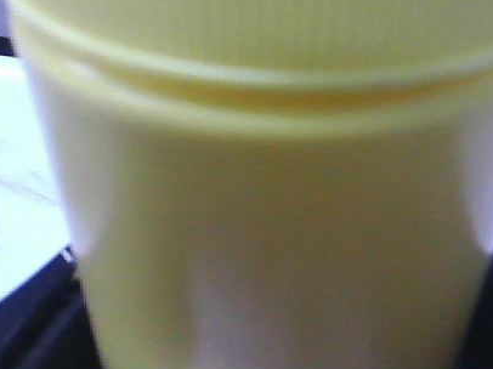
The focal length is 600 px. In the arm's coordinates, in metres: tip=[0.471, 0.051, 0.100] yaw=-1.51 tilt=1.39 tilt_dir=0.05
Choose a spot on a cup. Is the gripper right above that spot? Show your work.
Cup: at (290, 38)
Going straight down, the gripper lands: below the image
Error right in the image ~ 0.001 m
Error up in the image ~ -0.020 m (as if seen from straight overhead; perspective puts the point's pixel above the landing spot)
Image right, in the arm's axes = (cos(yaw), sin(yaw)) = (cos(-1.51), sin(-1.51)) = (0.061, -0.998)
Image up, in the arm's axes = (-sin(yaw), cos(yaw)) = (0.998, 0.061)
Move = error right * image right + error up * image up = 0.001 * (0.061, -0.998) + (-0.020) * (0.998, 0.061) = (-0.020, -0.002) m
Target = tip + move = (0.471, 0.051) + (-0.020, -0.002) = (0.451, 0.049) m
Distance to move = sqrt((-0.020)**2 + (-0.002)**2) = 0.02010 m
Lined up (within 0.02 m)? 0.02010 >= 0.02, so no
